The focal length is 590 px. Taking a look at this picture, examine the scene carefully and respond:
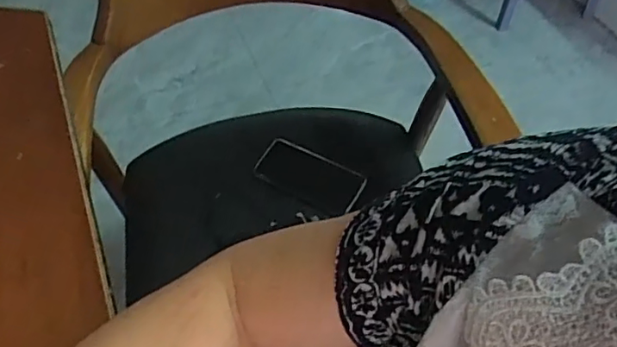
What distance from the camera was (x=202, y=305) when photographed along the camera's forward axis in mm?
353

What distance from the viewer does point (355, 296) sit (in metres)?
0.317

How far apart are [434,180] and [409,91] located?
143.7cm

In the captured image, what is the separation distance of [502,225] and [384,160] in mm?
724

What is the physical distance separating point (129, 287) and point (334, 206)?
1.091ft

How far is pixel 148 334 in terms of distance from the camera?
0.338 m

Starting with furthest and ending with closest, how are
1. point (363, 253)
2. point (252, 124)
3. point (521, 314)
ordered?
point (252, 124) → point (363, 253) → point (521, 314)

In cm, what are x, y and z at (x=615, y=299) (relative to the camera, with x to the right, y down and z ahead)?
(11.4, 4.7, 21.8)

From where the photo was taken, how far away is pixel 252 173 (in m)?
0.932

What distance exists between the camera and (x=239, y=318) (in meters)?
0.356

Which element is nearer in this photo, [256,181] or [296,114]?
[256,181]

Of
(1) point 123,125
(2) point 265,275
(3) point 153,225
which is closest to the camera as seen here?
(2) point 265,275

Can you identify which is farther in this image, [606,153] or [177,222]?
[177,222]

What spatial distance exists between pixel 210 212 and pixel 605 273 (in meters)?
0.723

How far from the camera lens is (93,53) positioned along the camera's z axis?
0.779 m

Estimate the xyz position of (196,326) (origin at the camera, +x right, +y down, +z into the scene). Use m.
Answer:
(-0.066, 0.090, 0.346)

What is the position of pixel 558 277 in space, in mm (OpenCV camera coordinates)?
(98, 41, 231)

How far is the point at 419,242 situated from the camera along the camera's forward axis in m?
0.287

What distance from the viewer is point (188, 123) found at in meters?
1.787

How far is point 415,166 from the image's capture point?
98.1 centimetres

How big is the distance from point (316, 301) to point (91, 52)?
1.897 feet

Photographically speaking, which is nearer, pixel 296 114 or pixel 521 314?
pixel 521 314

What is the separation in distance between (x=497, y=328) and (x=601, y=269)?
0.155 feet
